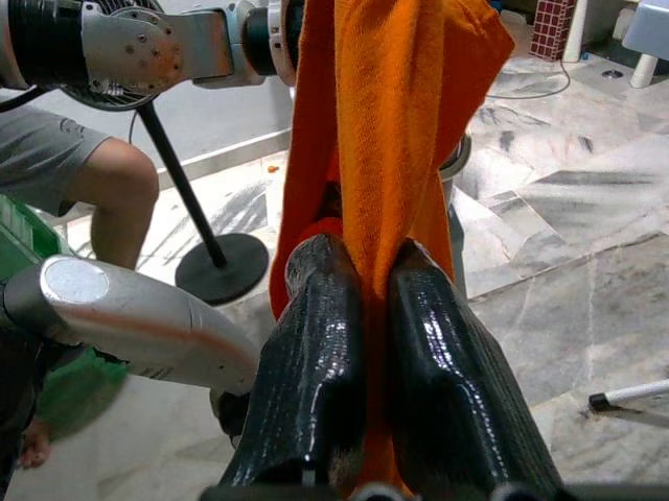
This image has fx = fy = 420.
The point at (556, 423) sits 83.7 centimeters from the camera.
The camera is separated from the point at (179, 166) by 107.1 centimeters.
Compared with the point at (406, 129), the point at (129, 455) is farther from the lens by 84.7 centimeters.
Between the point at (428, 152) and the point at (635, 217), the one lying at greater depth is the point at (635, 217).
